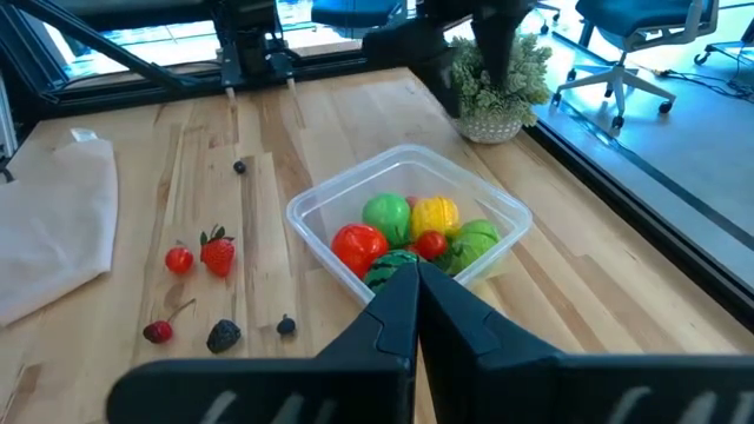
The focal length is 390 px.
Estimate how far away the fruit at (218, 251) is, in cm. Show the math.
Real size: about 3.0 cm
Edges: (202, 251), (233, 251)
Size in the image = 233 - 202 = 31 px
Depth = focal length * real size / size in the image = 390 * 3.0 / 31 = 37.7 cm
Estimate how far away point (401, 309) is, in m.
0.075
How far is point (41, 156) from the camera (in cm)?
55.5
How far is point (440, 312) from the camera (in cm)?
7.7
